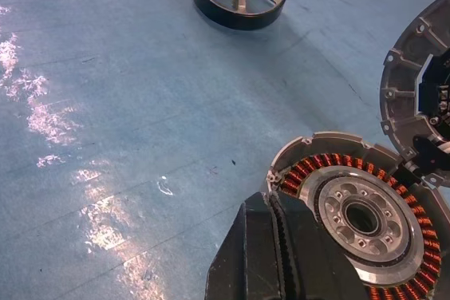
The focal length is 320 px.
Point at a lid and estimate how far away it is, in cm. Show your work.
Pixel: (436, 74)
Edge pixels: (435, 1), (435, 185)
Apparent size = 185 - 1 = 184 px
Physical size: about 8.5 cm
Distance from the camera = focal length * physical size / apparent size = 320 * 8.5 / 184 = 14.8 cm
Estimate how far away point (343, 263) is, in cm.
6.7
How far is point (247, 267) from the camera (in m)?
0.065
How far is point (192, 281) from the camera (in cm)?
13.7
